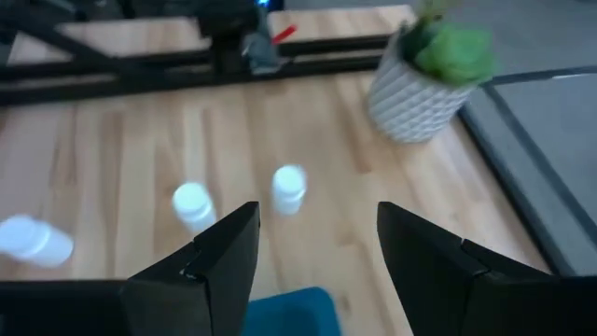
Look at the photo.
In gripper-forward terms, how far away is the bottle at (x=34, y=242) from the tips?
16.5 cm
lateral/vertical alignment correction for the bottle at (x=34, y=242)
left: 28.1 cm and down: 12.6 cm
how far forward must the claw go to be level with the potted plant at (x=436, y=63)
29.7 cm
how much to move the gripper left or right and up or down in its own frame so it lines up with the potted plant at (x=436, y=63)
right: 16.0 cm and up: 4.2 cm
